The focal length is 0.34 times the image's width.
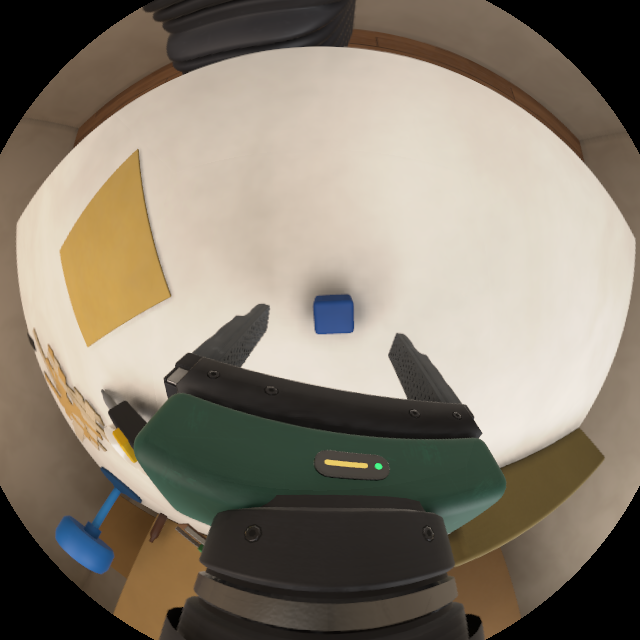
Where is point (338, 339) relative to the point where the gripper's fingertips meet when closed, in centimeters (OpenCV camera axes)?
(1.1, 1.2, 5.7)

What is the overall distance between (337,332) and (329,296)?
0.037 meters

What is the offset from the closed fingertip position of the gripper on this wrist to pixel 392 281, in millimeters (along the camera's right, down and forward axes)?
(67, -51, 33)

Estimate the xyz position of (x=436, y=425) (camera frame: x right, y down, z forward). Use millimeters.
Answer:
(41, 37, 62)

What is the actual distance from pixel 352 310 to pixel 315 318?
0.035m

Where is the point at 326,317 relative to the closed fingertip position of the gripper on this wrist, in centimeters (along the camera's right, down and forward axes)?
(-0.4, -1.2, 1.5)

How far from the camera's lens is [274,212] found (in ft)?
0.658

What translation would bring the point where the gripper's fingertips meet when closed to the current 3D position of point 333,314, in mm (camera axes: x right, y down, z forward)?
(2, -15, 14)

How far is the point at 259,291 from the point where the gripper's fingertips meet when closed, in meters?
0.097

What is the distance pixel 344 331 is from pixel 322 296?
0.042 metres

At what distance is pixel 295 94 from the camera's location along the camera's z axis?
149 millimetres

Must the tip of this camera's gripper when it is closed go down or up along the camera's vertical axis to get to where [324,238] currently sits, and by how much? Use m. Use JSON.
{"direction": "up", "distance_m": 0.092}

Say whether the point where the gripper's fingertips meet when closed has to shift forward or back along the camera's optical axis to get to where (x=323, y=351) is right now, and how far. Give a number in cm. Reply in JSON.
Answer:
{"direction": "forward", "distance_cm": 6.3}

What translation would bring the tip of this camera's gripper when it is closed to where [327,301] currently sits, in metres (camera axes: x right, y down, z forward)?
(-0.003, -0.027, 0.012)

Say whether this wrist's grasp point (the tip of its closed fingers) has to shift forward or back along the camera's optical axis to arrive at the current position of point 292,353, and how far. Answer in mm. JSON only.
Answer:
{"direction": "forward", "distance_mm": 66}

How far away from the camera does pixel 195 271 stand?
0.733ft

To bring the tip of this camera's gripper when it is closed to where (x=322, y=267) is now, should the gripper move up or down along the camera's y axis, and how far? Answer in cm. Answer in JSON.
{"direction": "up", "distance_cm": 6.4}

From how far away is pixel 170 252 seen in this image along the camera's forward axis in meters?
0.216

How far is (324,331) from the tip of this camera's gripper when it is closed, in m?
0.020

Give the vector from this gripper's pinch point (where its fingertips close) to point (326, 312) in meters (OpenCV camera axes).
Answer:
(-0.004, -0.017, 0.013)
